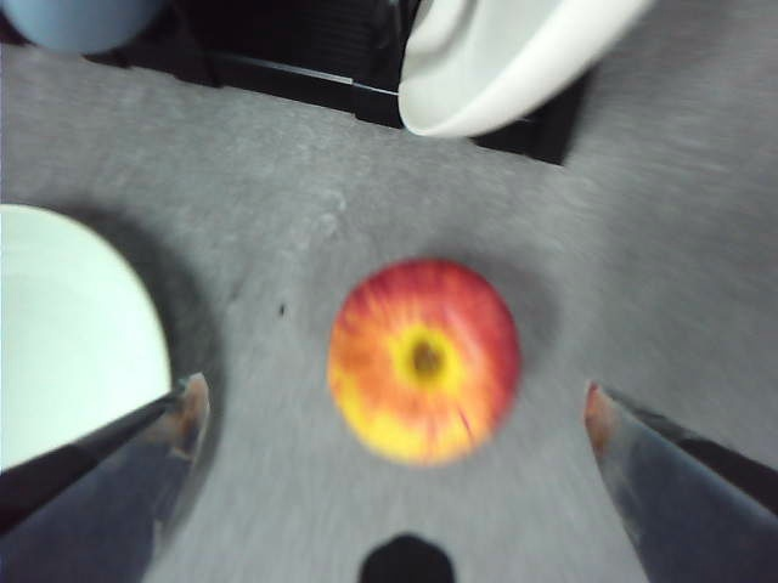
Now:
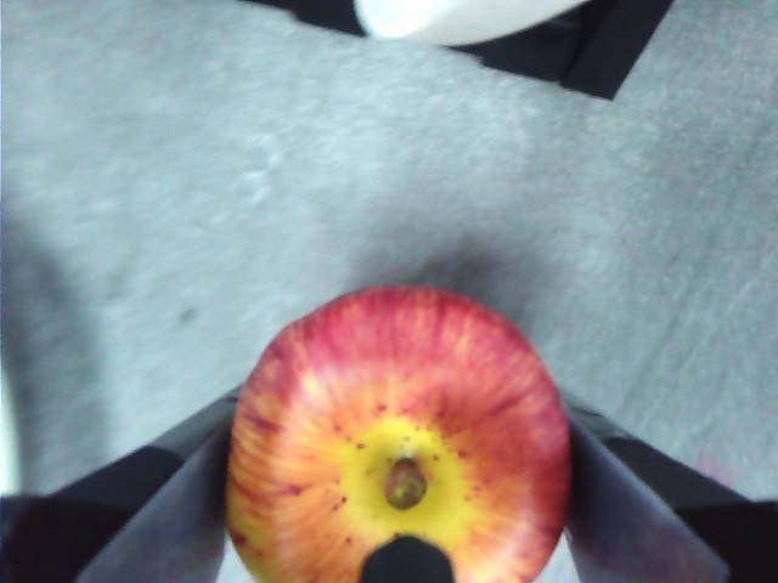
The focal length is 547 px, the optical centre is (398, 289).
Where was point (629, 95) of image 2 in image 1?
[571, 161]
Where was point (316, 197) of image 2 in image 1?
[369, 230]
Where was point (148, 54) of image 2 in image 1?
[258, 141]
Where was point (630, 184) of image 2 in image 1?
[575, 218]
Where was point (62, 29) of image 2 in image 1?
[200, 125]
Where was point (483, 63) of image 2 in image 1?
[476, 144]
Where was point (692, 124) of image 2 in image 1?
[614, 179]
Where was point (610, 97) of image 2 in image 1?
[559, 163]
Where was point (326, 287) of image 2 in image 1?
hidden
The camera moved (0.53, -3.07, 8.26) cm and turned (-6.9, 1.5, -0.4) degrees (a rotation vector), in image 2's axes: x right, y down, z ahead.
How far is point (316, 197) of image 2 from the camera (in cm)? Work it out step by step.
In image 1: (369, 230)
Lens distortion: small
Corrected for the turn = (369, 230) rotated by (6.9, -1.5, 0.4) degrees = (355, 162)
Shift in x = 355 - 316 = 39 px
Pixels from centre = 355 - 398 = -43 px
Depth = (focal length · move right - pixels from centre · move ahead) / shift = (547 · 0.53 - (-43) · 8.26) / 39 = (289.91 - (-355.18)) / 39 = 645.09 / 39 = 16.5 cm
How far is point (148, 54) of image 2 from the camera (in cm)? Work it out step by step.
In image 1: (258, 141)
Lens distortion: small
Corrected for the turn = (258, 141) rotated by (6.9, -1.5, 0.4) degrees = (238, 65)
Shift in x = 238 - 148 = 90 px
Pixels from centre = 238 - 398 = -160 px
Depth = (focal length · move right - pixels from centre · move ahead) / shift = (547 · 0.53 - (-160) · 8.26) / 90 = (289.91 - (-1321.6)) / 90 = 1611.51 / 90 = 17.9 cm
